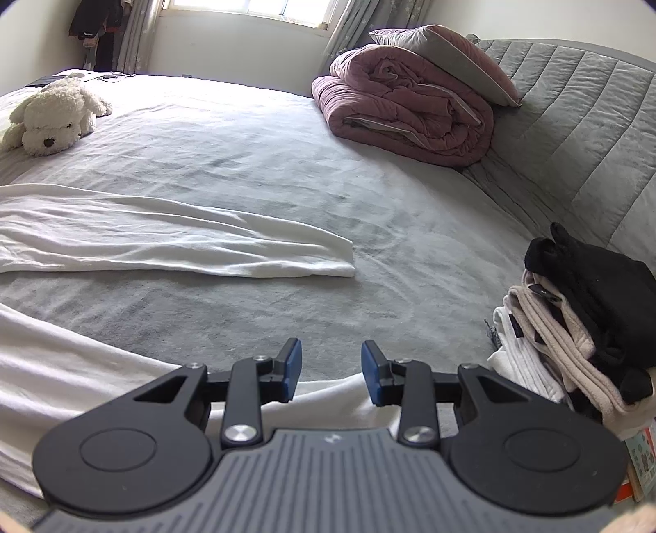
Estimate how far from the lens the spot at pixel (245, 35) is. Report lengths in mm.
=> Looks like 1757mm.
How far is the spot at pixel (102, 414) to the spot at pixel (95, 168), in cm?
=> I get 41.4cm.
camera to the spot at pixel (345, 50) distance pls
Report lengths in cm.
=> Approximately 177.9cm.
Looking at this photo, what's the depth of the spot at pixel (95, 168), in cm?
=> Roughly 31.1cm.
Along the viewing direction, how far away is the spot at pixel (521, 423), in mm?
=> 52mm.
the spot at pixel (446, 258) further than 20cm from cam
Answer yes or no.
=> yes
